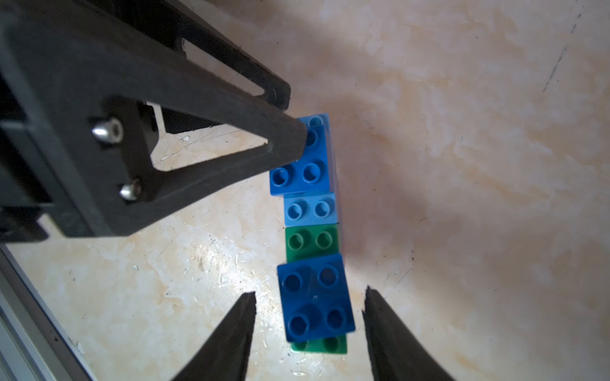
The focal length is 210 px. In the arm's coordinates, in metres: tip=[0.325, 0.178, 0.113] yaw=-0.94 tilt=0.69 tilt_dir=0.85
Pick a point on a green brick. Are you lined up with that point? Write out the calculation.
Green brick: pixel (312, 241)
Where the gripper would land if lowered straight down: (308, 309)
Offset right in the picture ≈ 0.000 m
Offset up in the picture ≈ 0.027 m
Picture right, in the arm's axes = (cos(yaw), sin(yaw)) = (cos(-0.94), sin(-0.94)) = (0.590, -0.808)
Picture up, in the arm's axes = (-sin(yaw), cos(yaw)) = (0.808, 0.590)
Move = offset right · picture right + offset up · picture up = 0.000 · (0.590, -0.808) + 0.027 · (0.808, 0.590) = (0.022, 0.016) m
Goal = tip + move = (0.325, 0.178) + (0.022, 0.016) = (0.347, 0.194) m
Distance to move = √(0.022² + 0.016²) = 0.027 m
Lined up (within 0.02 m)? 0.027 ≥ 0.02, so no
